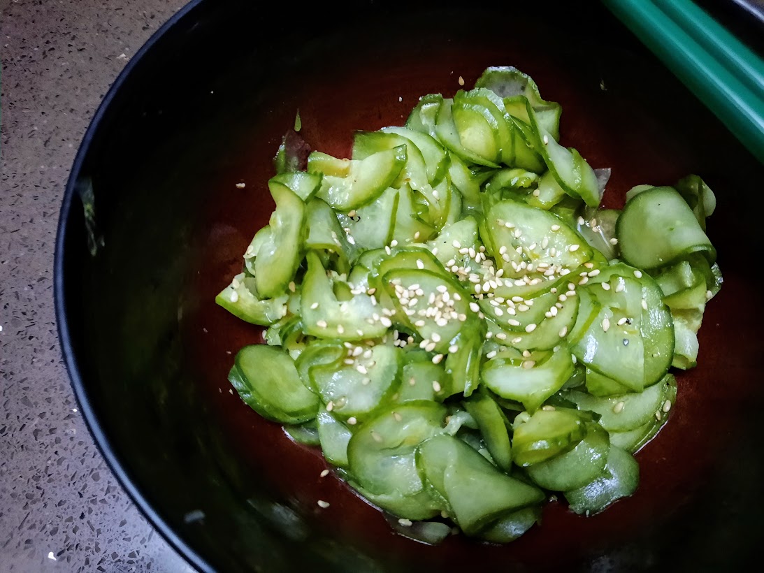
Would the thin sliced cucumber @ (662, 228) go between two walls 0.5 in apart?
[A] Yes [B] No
B

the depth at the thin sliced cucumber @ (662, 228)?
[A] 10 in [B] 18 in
A

